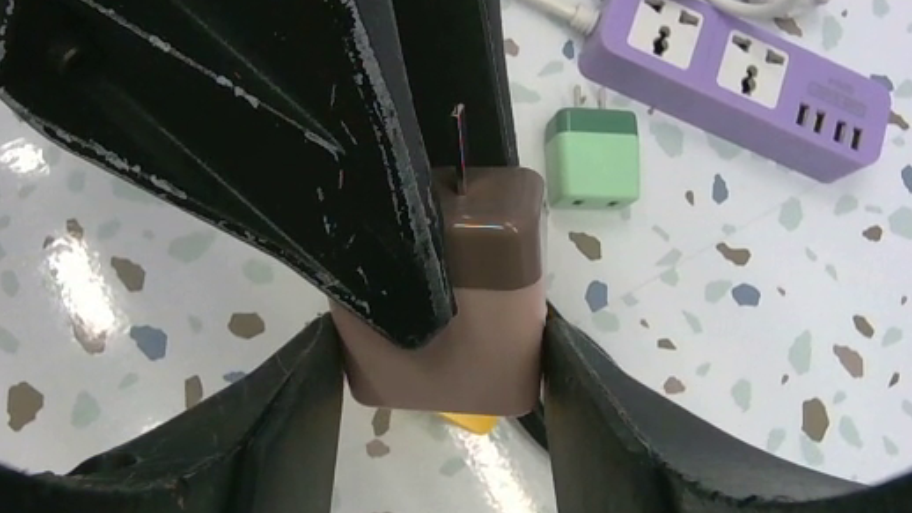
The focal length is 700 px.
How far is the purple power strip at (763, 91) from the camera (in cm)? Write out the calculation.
Physical size ≈ 15.9 cm
Edge pixels: (599, 19), (881, 144)
Size in the image = √((881 - 599)² + (144 - 19)²) = 308 px
Distance = focal length · physical size / size in the image = 700 · 15.9 / 308 = 36.1 cm
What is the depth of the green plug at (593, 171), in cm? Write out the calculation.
Physical size ≈ 4.8 cm
Edge pixels: (593, 108), (593, 208)
Size in the image = 208 - 108 = 100 px
Distance = focal length · physical size / size in the image = 700 · 4.8 / 100 = 33.6 cm
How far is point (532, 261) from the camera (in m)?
0.122
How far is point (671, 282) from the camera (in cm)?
35.1
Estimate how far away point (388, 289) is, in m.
0.118
